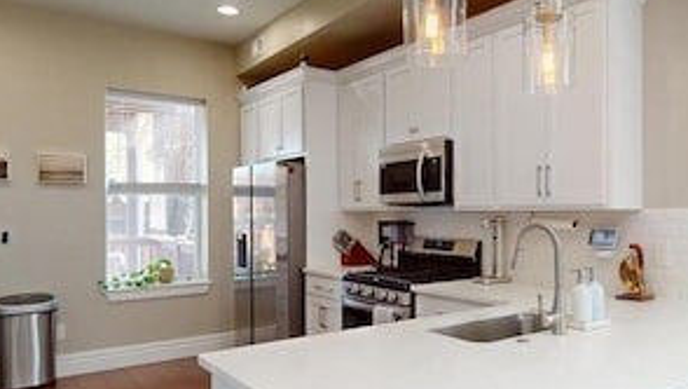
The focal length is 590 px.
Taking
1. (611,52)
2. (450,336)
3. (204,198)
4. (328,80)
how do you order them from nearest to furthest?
(450,336) < (611,52) < (328,80) < (204,198)

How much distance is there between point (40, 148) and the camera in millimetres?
4958

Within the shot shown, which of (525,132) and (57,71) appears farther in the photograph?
(57,71)

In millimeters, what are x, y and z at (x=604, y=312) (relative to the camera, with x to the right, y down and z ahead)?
(1013, 455, 2108)

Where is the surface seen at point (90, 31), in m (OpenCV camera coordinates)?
(-1.94, -1.28, 5.16)

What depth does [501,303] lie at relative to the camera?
268 cm

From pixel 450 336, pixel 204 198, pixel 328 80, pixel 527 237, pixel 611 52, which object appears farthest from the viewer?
pixel 204 198

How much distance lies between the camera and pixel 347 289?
3898 mm

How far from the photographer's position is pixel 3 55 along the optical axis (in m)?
4.87

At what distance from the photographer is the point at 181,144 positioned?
5.62 m

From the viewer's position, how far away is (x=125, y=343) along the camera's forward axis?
521 centimetres

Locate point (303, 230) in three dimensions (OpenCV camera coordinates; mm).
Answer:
(-253, 272, 4418)

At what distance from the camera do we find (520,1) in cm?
287

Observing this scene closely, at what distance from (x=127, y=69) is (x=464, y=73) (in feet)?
10.2

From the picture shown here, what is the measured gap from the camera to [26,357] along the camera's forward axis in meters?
4.62

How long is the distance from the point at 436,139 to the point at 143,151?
2.95 m

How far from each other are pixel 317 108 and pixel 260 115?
0.85m

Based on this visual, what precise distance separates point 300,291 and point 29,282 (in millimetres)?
2124

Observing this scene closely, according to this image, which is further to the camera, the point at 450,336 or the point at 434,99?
the point at 434,99

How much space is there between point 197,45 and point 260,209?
1730 millimetres

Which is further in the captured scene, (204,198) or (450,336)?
(204,198)

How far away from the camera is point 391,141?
3.97 meters

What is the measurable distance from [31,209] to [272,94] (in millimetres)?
2000
